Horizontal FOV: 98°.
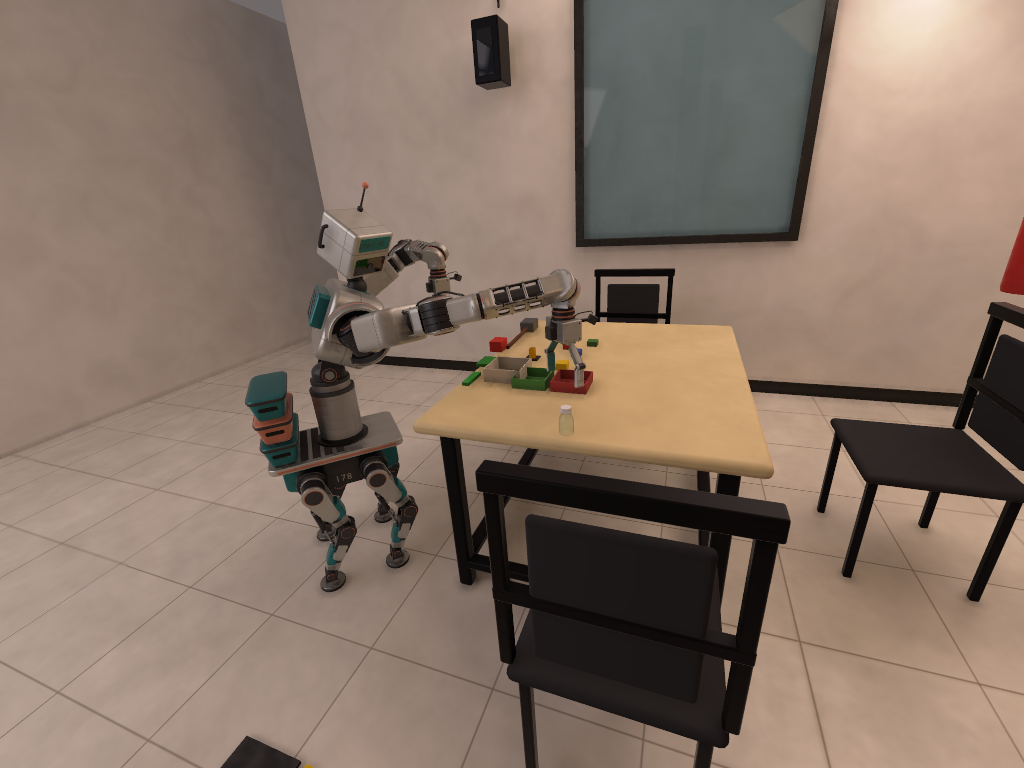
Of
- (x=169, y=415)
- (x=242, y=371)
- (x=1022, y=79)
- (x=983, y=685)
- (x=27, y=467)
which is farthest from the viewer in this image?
(x=242, y=371)

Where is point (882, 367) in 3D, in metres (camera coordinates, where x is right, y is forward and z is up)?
(2.416, 2.916, 0.108)

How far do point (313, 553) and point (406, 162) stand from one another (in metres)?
2.92

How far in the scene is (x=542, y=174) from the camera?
3195 mm

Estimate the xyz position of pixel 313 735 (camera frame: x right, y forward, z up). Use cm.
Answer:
(-57.1, 128.6, -101.1)

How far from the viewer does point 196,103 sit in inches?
157.55

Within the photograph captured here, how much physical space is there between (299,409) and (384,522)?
1.75m

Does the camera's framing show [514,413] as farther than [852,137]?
No

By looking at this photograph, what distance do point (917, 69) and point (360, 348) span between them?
10.469ft

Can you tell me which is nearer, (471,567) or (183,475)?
(471,567)

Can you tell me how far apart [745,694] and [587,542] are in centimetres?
37.7

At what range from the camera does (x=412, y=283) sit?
153.56 inches

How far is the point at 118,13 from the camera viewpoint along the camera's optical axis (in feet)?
11.22

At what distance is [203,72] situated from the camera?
13.247 feet

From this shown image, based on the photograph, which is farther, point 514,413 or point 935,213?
point 935,213

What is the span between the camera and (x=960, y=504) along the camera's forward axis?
2011 millimetres

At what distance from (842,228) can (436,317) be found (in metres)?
2.81

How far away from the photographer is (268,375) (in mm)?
1716

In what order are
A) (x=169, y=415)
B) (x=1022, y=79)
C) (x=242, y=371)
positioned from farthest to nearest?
(x=242, y=371) > (x=169, y=415) > (x=1022, y=79)

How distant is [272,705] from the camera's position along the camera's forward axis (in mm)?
1373

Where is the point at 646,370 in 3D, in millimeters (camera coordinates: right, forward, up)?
(527, 1752, 53)

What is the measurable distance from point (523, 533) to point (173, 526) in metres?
1.74

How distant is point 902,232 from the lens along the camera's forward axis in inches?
103.39
